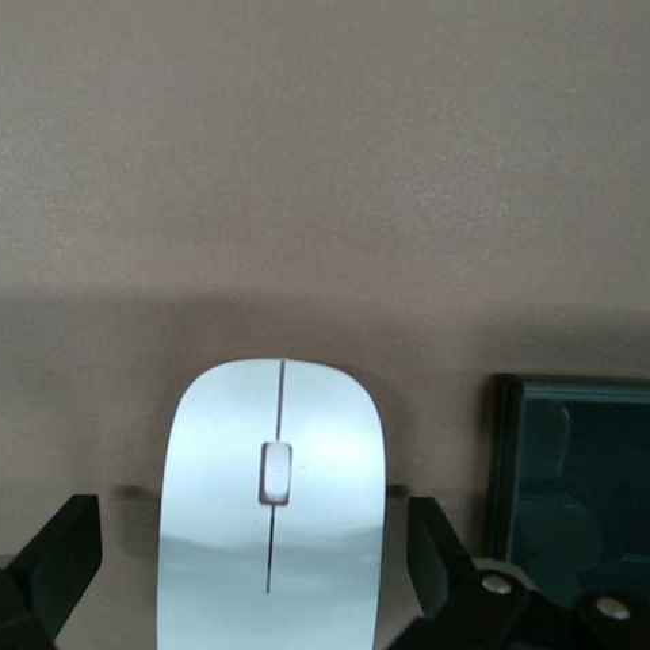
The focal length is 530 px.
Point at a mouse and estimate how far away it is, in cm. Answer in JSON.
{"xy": [272, 511], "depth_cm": 12.6}
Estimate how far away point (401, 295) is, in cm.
14.5
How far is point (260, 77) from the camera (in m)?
0.139
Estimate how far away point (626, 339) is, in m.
0.146
